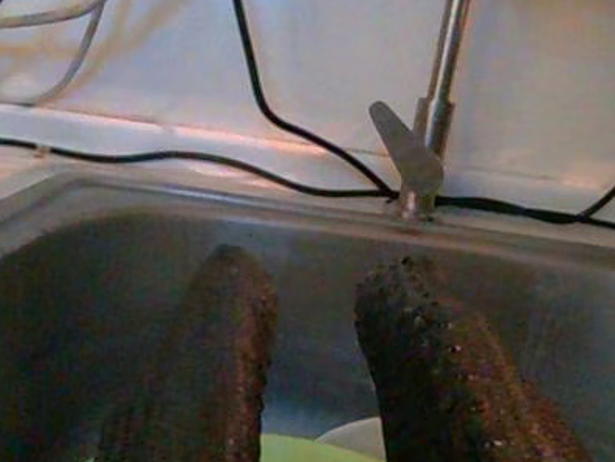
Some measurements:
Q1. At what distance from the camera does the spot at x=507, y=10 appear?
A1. Maybe 50.0 centimetres.

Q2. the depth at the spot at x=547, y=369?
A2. Its depth is about 46.0 centimetres.

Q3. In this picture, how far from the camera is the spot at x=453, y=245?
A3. Estimated at 45.2 centimetres.

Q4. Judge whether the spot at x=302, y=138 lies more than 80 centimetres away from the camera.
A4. no

